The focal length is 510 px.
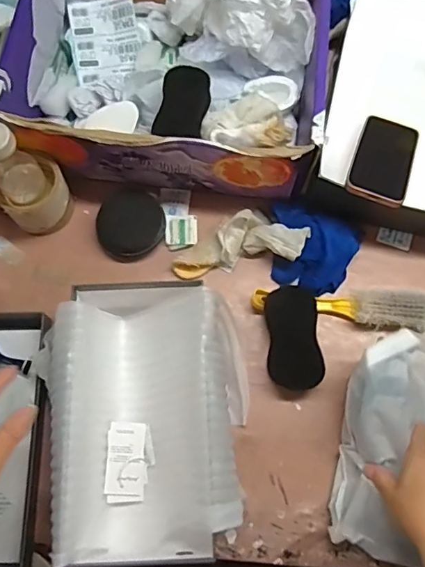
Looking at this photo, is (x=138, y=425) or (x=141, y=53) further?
(x=141, y=53)

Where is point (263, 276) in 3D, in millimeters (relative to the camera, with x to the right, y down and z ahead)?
(70, -10, 702)

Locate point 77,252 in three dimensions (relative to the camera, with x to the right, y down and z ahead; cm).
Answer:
(-18.6, -4.3, 70.1)

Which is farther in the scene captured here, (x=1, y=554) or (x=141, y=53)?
(x=141, y=53)

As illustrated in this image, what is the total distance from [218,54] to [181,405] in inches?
18.04

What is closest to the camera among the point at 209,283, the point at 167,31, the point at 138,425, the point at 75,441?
the point at 75,441

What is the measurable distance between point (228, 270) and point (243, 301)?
48 mm

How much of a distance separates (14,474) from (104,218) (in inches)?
13.43

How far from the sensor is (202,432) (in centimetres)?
54.8

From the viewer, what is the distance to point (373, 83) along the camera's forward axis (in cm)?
69.9

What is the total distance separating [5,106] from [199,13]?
11.60 inches

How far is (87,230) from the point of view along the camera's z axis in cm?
70.9

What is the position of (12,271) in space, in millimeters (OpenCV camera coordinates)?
(-276, -17, 698)

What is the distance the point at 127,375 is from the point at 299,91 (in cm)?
44.6

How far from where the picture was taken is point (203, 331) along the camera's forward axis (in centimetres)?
57.7

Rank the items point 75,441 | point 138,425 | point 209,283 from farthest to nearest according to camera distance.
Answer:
point 209,283 > point 138,425 > point 75,441

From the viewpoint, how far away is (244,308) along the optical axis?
68.7 centimetres

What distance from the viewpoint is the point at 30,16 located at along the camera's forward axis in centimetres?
65.6

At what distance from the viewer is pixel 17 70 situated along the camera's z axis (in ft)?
2.11

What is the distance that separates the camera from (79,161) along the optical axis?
0.68m

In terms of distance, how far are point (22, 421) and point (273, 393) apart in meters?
0.32

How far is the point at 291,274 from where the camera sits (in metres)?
0.70
